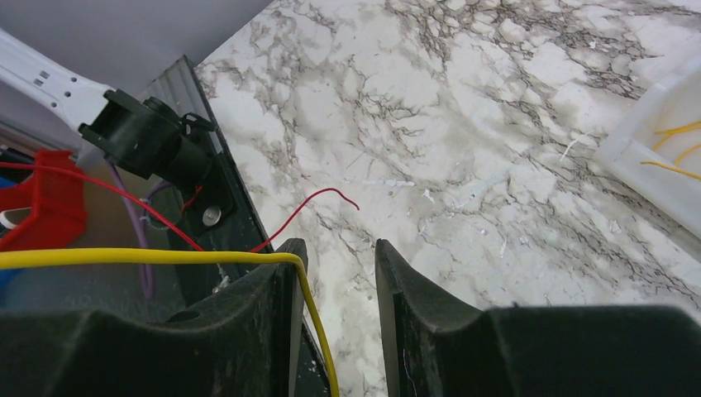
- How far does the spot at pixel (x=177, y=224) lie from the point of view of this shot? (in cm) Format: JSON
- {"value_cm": 49.6}
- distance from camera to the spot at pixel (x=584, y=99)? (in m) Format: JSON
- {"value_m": 0.338}
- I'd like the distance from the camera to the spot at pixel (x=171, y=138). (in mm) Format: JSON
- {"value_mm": 426}
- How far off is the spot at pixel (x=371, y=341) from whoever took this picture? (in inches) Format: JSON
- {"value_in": 13.0}
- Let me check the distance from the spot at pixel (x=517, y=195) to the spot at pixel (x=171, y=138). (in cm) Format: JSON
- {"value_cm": 38.7}
